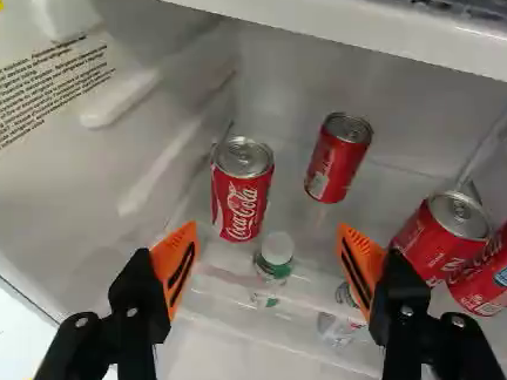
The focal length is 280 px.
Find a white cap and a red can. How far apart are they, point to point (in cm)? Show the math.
White cap: at (274, 251), depth ≈ 34.5 cm
Red can: at (240, 197), depth ≈ 25.0 cm
Difference in the image plane ≈ 7.8 cm
Depth difference = 34.5 − 25.0 = 9.5 cm
Distance = √(difference in the image plane² + depth difference²) = √(7.8² + 9.5²) = 12.3 cm
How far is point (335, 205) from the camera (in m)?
0.445
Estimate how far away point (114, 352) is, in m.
0.111
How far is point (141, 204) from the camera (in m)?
0.239
